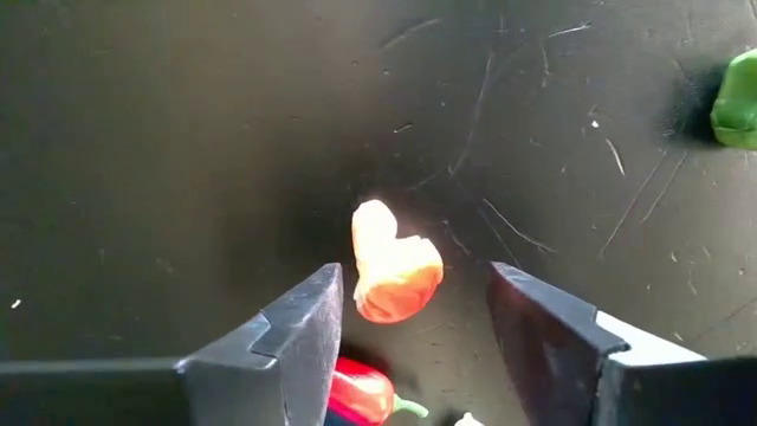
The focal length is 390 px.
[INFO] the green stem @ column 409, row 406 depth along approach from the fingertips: 0.007 m.
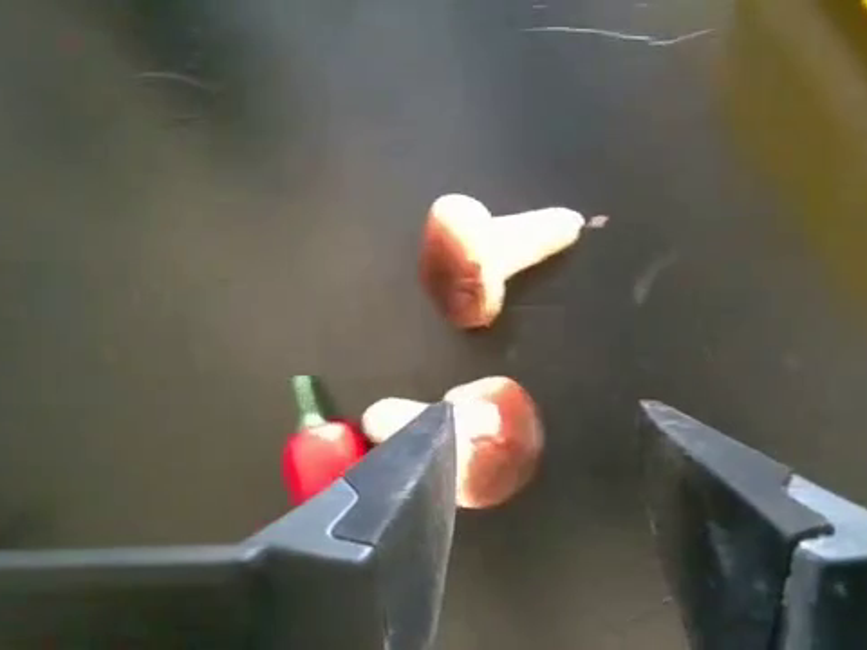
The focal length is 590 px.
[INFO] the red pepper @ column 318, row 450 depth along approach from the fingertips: 0.017 m.
